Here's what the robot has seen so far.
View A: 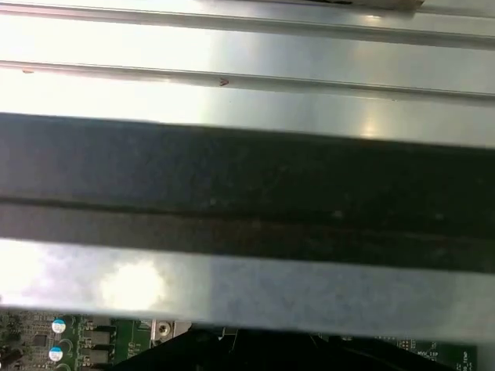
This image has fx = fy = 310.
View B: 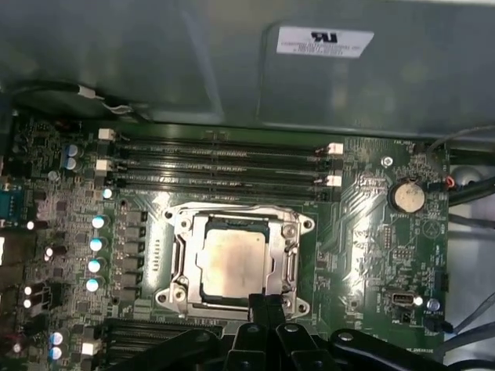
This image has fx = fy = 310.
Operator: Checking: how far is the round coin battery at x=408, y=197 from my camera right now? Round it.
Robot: 8 inches from the camera.
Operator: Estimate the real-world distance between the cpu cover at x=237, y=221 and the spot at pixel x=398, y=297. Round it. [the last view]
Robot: Around 4 inches.
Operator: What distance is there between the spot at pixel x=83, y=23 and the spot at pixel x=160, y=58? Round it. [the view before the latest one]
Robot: roughly 2 inches
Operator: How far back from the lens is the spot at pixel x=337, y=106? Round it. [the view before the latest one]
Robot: It's about 9 inches away.
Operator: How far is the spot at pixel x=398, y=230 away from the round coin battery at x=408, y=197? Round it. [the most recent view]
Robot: 1 inch or so.
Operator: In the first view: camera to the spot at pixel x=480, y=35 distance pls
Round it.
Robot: About 8 inches from the camera.
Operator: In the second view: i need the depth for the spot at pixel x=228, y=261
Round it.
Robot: Estimated at 8 inches.
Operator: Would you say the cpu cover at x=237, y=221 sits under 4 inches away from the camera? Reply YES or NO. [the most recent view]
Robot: NO.
